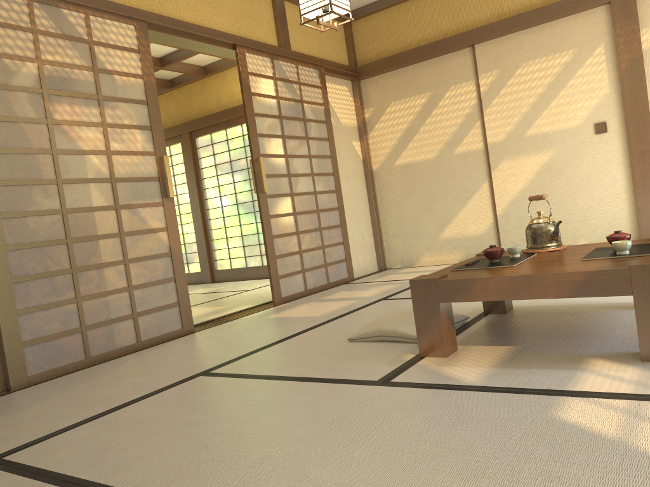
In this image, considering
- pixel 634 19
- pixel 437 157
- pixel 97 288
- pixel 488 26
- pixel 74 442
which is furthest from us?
pixel 437 157

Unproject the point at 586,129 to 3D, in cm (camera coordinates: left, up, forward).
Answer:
(-245, 107, 527)

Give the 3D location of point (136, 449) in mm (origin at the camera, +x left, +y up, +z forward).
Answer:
(630, -687, 1877)

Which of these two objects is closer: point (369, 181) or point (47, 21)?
point (47, 21)

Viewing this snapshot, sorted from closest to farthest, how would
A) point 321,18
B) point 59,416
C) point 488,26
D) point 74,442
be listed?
point 74,442 → point 59,416 → point 321,18 → point 488,26

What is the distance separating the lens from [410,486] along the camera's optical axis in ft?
4.44

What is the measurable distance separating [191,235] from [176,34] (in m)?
4.51

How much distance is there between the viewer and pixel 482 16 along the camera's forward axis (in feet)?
18.6

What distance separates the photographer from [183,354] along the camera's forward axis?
3327mm

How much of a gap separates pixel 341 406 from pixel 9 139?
2466 millimetres

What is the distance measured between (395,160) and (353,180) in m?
0.55

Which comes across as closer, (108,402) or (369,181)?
(108,402)

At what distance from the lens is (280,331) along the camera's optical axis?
3625 mm

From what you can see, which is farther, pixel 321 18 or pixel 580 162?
pixel 580 162

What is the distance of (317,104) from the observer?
18.7 feet

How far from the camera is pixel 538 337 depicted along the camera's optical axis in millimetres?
2546

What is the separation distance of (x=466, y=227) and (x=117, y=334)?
3836 millimetres

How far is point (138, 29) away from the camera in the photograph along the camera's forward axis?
3961 millimetres

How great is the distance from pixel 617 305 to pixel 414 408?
5.39 ft

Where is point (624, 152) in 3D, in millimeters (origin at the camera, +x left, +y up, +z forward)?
(-2720, 828, 5115)

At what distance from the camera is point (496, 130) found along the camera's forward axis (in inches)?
226

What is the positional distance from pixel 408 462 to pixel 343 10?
2.71m

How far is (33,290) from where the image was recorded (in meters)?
3.19
